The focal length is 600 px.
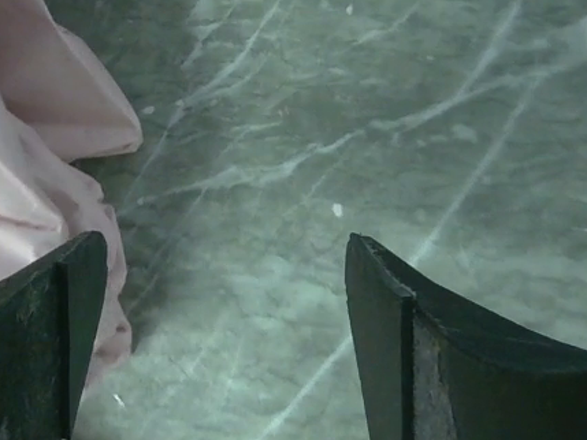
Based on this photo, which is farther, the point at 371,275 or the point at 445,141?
the point at 445,141

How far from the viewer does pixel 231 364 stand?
9.61 inches

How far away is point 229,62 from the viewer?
227 millimetres

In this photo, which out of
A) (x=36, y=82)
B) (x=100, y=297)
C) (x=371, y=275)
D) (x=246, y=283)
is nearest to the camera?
(x=371, y=275)

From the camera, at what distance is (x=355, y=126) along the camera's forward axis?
8.85 inches

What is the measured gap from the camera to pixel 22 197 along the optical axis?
0.15m

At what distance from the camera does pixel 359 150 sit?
0.23 meters

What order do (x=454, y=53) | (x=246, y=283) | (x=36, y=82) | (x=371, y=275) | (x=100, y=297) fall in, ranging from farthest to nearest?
(x=246, y=283) → (x=454, y=53) → (x=36, y=82) → (x=100, y=297) → (x=371, y=275)

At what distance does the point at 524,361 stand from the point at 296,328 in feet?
0.56

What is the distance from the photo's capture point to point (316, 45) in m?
0.22

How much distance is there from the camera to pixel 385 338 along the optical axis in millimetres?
110

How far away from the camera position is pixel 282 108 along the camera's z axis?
227 millimetres

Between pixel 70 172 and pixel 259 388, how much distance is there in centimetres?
11.8

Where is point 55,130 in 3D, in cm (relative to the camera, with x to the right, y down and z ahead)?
(-8.7, -3.3, 20.9)

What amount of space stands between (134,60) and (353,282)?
0.14m

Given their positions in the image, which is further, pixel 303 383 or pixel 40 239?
pixel 303 383

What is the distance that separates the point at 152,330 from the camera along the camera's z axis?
246 mm

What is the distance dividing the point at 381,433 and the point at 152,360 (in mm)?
153

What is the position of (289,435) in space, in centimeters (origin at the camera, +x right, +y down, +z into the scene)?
(-0.2, 8.6, 24.5)

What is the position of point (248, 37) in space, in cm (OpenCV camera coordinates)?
(-1.8, -7.1, 22.5)

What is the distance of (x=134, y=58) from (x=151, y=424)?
6.00 inches

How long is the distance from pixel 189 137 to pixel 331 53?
6.4cm

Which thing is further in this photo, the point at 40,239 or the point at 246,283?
the point at 246,283
